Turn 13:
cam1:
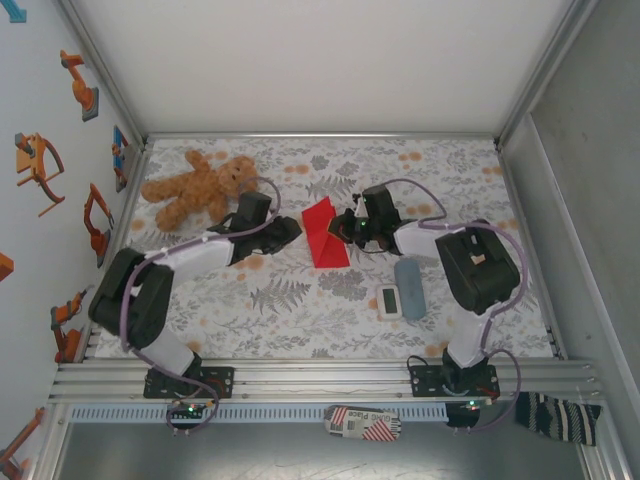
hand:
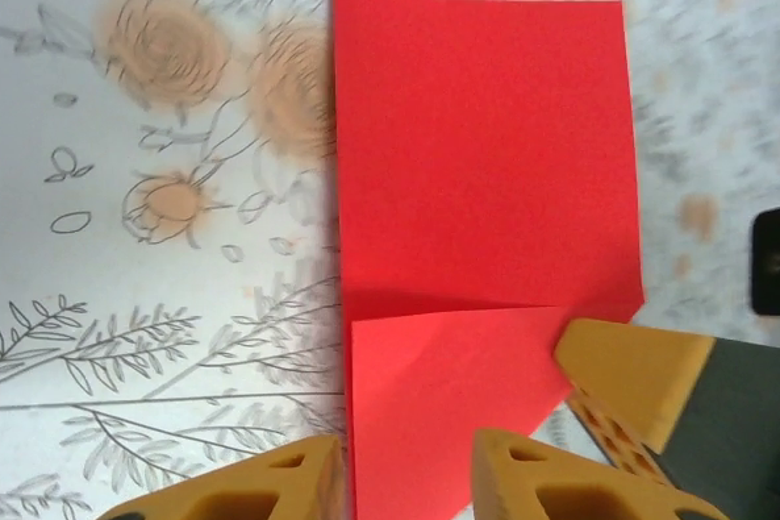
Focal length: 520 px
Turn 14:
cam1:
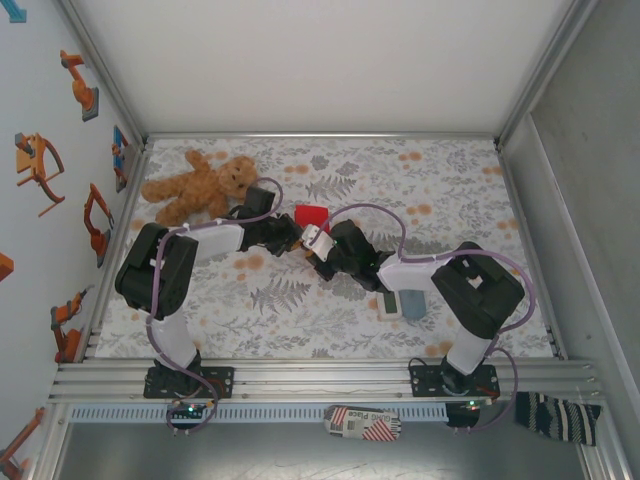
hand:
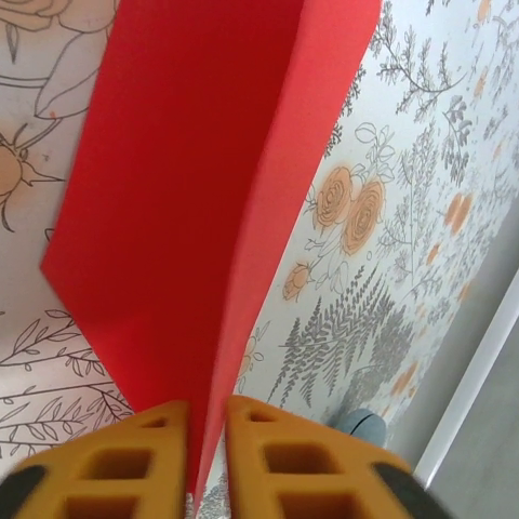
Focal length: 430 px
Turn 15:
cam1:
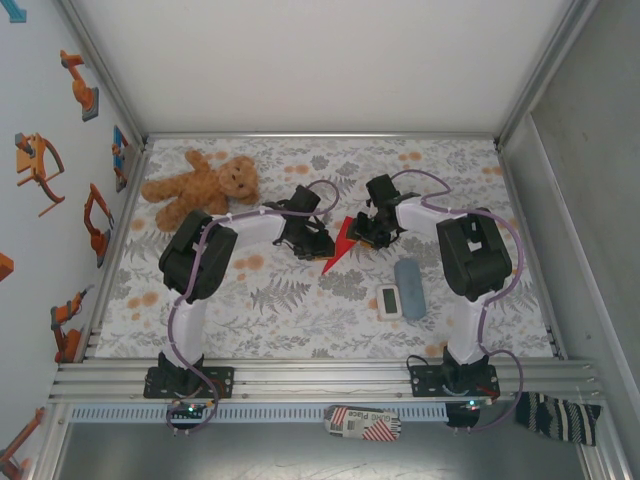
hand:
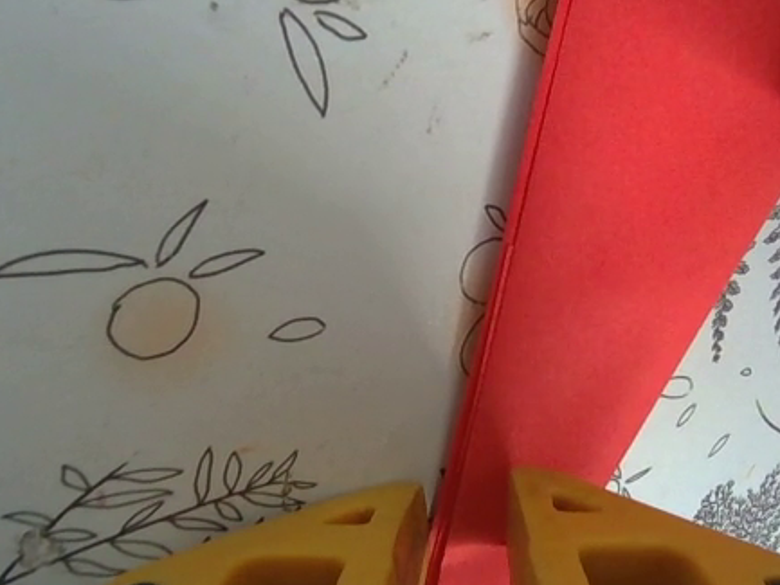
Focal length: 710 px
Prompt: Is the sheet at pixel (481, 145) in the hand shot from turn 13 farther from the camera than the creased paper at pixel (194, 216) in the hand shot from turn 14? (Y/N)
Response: Y

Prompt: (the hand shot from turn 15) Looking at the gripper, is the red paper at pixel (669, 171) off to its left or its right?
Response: Right

